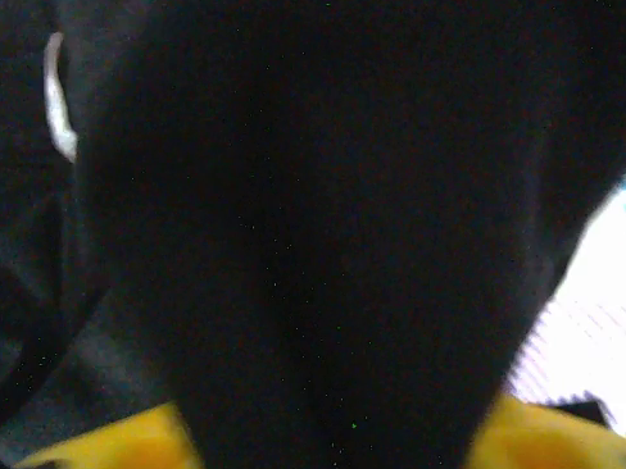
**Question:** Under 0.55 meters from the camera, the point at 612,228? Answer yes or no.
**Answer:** Yes.

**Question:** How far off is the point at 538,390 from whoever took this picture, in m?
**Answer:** ~0.289 meters.

